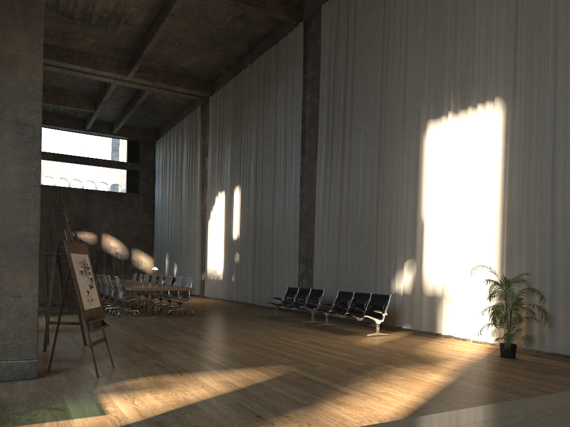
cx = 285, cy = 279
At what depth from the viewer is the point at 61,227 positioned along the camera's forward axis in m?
27.0

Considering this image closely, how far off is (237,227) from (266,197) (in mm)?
2359

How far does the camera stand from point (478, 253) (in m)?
8.98

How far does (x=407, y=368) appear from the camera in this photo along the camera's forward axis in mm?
6497

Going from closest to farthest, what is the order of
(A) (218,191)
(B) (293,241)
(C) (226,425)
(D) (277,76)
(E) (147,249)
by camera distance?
(C) (226,425), (B) (293,241), (D) (277,76), (A) (218,191), (E) (147,249)

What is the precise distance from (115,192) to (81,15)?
1343 cm

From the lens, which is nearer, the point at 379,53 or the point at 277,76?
the point at 379,53

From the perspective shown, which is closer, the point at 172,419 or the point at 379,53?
the point at 172,419

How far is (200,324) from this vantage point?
11102 mm

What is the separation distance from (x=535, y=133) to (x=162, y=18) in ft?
39.2

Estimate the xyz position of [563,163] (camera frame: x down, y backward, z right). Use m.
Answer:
(-1.81, -7.62, 4.33)

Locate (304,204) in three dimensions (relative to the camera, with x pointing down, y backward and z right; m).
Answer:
(-2.24, -14.57, 0.59)

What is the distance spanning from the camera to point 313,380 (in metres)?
5.68

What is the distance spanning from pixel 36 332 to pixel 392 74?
9.30m

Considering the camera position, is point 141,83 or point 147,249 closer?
point 141,83

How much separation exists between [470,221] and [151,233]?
76.6ft

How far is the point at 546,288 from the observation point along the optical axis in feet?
25.7

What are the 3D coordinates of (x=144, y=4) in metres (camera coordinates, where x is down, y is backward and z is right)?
(-8.47, -15.03, -4.32)

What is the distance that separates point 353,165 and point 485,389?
798 centimetres

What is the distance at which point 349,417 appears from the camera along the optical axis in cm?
425

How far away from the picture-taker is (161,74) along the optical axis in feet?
65.7

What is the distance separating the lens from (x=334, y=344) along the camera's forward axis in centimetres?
847

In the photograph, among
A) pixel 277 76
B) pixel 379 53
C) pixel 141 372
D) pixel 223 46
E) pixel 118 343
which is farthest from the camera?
pixel 223 46
